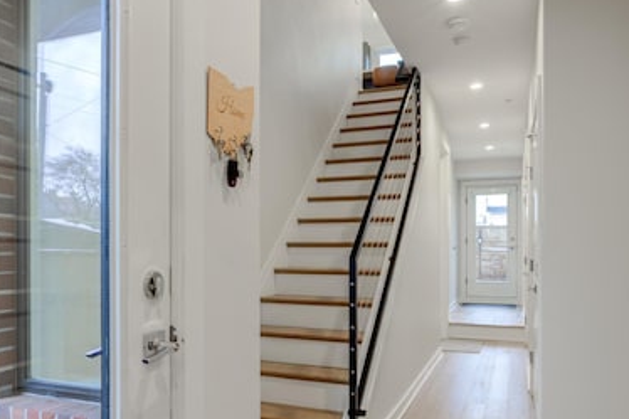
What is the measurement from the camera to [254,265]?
5.13ft

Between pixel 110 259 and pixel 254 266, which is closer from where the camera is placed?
pixel 110 259

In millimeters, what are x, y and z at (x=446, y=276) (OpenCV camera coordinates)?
(1716, 892, 6416)

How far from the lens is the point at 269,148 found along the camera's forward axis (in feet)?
12.5

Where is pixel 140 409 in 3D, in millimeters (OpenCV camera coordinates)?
(-381, 440, 1052)

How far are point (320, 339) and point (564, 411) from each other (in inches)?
53.1

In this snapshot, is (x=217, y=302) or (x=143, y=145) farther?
(x=217, y=302)

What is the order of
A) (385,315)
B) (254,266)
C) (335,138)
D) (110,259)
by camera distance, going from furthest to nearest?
(335,138) > (385,315) > (254,266) > (110,259)

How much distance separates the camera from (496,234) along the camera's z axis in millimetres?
8910

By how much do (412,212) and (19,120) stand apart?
121 inches

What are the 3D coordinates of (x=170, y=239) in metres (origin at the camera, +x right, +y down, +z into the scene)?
(-0.34, 0.07, 1.17)

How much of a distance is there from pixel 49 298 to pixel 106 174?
421 millimetres

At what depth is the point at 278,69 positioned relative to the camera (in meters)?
4.00

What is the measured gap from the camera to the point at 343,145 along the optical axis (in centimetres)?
497

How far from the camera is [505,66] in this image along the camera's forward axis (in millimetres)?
4295

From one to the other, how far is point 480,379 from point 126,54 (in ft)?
13.8

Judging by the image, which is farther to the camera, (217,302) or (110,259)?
(217,302)

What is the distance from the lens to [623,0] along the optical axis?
8.16ft

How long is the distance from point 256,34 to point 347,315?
205cm

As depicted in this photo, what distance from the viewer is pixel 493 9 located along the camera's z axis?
3.32 m

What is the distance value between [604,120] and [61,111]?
2.36 metres

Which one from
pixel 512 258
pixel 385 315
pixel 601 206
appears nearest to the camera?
pixel 601 206

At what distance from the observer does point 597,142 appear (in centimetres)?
245
